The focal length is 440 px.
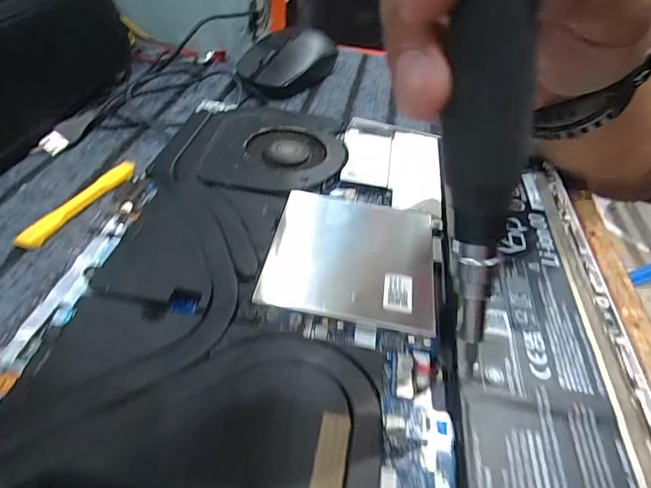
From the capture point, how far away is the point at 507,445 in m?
0.147

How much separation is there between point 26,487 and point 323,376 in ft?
0.306

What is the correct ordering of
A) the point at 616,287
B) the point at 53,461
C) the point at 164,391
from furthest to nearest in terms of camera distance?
1. the point at 616,287
2. the point at 164,391
3. the point at 53,461

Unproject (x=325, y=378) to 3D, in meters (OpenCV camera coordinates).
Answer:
(0.000, 0.048, 0.155)

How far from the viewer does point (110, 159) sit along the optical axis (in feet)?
0.918

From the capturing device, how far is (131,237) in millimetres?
198

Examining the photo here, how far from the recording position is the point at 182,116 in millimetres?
328

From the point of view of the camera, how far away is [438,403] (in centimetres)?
15.9

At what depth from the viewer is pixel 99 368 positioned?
0.149m

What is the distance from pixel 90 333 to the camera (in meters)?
0.160

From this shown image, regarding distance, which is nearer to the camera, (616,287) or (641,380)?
(641,380)

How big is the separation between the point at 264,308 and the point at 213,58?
0.309 meters

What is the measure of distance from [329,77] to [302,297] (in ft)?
0.914

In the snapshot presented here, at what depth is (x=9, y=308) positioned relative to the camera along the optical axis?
0.615ft

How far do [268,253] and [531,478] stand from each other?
0.429ft

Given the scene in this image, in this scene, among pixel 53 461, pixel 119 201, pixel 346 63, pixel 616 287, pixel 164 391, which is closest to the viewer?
pixel 53 461

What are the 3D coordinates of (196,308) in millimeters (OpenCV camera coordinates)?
(-51, 26, 172)

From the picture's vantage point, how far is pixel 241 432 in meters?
0.140

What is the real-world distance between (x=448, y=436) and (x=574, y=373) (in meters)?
0.059

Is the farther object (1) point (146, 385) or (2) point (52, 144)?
(2) point (52, 144)

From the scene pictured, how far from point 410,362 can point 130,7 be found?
40.4 centimetres

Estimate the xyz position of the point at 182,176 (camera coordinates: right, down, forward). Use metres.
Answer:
(-0.078, -0.037, 0.235)

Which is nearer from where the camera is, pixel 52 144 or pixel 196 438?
pixel 196 438
